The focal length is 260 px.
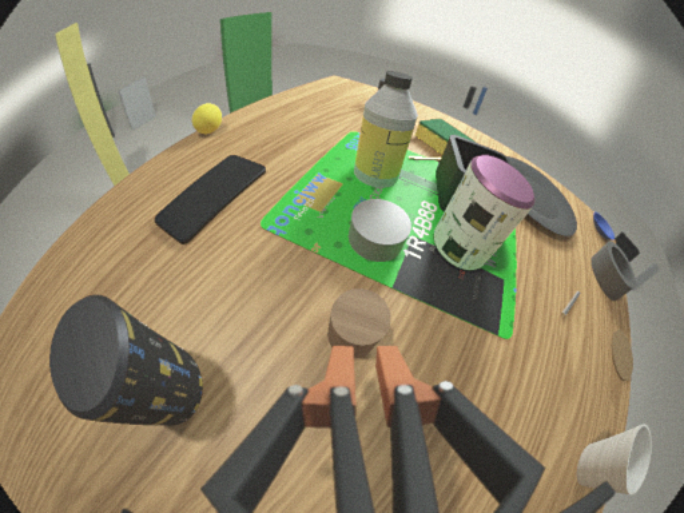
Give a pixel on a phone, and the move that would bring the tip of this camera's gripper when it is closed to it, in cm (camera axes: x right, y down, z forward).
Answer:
(207,198), offset (-17.7, -12.0, 16.9)

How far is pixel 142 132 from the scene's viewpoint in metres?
1.718

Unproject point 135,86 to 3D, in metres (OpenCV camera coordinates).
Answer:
(-1.983, -1.637, 1.485)

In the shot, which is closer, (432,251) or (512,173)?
(512,173)

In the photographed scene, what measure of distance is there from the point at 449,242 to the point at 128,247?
37.6 centimetres

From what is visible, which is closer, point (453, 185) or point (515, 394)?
point (515, 394)

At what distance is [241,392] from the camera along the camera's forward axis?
0.583ft

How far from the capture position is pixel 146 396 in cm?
9.7

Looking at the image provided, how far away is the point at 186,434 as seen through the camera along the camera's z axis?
147mm

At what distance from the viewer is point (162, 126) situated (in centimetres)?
177.6

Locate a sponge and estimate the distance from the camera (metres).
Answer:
[437, 132], 0.391 metres

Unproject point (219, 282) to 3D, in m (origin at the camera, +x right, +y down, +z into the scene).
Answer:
(-0.120, 0.026, 0.231)

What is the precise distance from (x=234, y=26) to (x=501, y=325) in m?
1.792

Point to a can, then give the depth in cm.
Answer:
[120, 368], 8.2 cm

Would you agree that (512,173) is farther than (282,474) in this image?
Yes

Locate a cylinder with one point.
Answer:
[358,321]

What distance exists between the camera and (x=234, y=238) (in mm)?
263

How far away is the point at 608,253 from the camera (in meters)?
0.268

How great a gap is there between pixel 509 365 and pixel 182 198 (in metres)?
0.429

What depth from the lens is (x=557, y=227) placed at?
0.326 meters

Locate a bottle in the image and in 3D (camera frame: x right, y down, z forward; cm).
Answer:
(386,132), at (5.0, -13.9, 26.2)

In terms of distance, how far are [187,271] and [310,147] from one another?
259 millimetres
